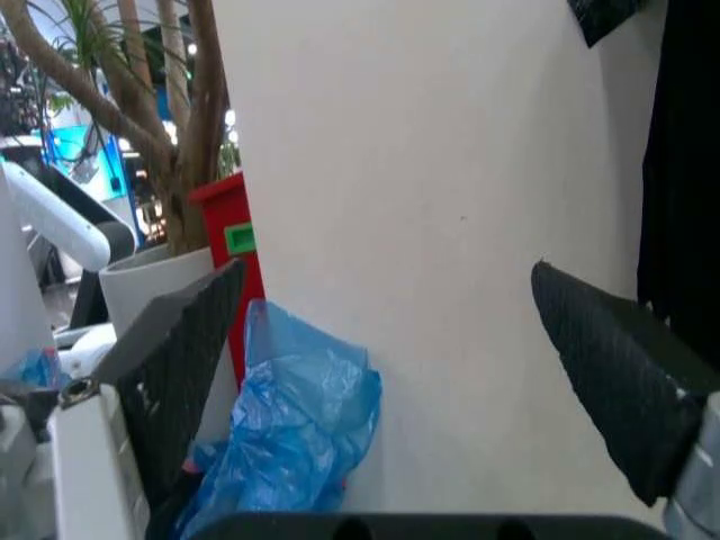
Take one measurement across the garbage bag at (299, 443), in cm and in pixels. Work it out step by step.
Actual span ≈ 15.7 cm
Edges: (231, 421), (358, 463)
Span in the image = √((358 − 231)² + (463 − 421)²) = 134 px
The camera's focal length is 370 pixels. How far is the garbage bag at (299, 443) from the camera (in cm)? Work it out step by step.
Depth = focal length × actual span / span in the image = 370 × 15.7 / 134 = 43.4 cm
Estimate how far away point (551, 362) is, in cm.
44.4
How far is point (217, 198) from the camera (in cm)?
66.2
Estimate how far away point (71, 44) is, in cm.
72.1
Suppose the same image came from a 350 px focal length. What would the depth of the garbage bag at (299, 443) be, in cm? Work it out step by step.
Depth = focal length × actual span / span in the image = 350 × 15.7 / 134 = 41.0 cm
